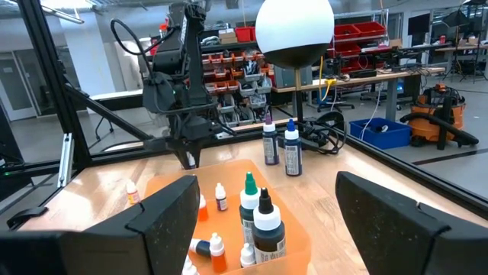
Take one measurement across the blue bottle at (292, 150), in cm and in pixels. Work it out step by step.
Physical size: about 11.8 cm
Endpoints: (291, 118), (294, 175)
Apparent size = sqrt((294 - 291)^2 + (175 - 118)^2) = 57 px
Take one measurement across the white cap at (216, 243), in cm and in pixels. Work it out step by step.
Physical size: about 2.5 cm
Endpoints: (216, 233), (216, 255)
Apparent size = 255 - 233 = 22 px
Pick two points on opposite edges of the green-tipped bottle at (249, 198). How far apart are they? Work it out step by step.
Physical size: about 8.3 cm
Endpoints: (247, 242), (251, 172)
Apparent size = sqrt((251 - 247)^2 + (242 - 172)^2) = 70 px
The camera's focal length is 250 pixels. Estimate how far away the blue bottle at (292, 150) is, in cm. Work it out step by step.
Depth = focal length * physical size / apparent size = 250 * 11.8 / 57 = 51.8 cm
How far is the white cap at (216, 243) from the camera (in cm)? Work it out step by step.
Depth = focal length * physical size / apparent size = 250 * 2.5 / 22 = 28.4 cm
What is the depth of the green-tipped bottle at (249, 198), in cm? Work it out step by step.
Depth = focal length * physical size / apparent size = 250 * 8.3 / 70 = 29.6 cm
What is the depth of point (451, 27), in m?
4.55
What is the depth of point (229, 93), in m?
2.32
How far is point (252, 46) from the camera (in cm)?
220.6
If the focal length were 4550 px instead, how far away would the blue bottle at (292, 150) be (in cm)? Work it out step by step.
Depth = focal length * physical size / apparent size = 4550 * 11.8 / 57 = 941.9 cm
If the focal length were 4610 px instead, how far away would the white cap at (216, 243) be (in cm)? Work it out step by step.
Depth = focal length * physical size / apparent size = 4610 * 2.5 / 22 = 523.9 cm
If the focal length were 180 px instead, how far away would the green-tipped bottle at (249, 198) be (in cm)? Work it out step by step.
Depth = focal length * physical size / apparent size = 180 * 8.3 / 70 = 21.3 cm
